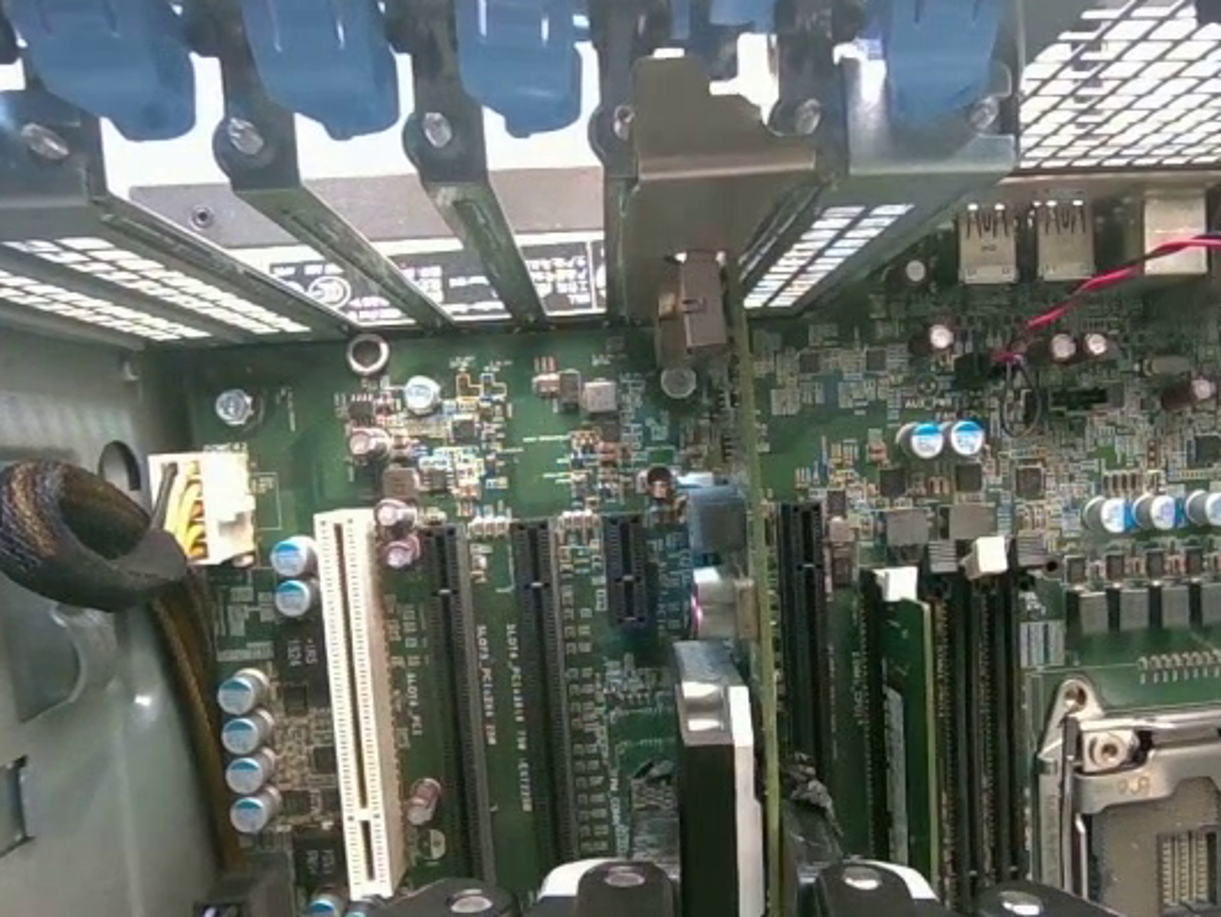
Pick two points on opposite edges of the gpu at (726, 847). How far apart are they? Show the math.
True size ≈ 1.2 cm
Edges: (679, 849), (760, 846)
Size in the image = sqrt((760 - 679)^2 + (849 - 846)^2) = 81 px
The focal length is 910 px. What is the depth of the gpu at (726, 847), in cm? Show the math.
Distance from the camera = focal length * true size / size in the image = 910 * 1.2 / 81 = 13.5 cm
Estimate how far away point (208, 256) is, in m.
0.128
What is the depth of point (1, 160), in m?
0.095
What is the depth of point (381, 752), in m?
0.202
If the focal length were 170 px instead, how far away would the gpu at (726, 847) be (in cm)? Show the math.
Distance from the camera = focal length * true size / size in the image = 170 * 1.2 / 81 = 2.5 cm
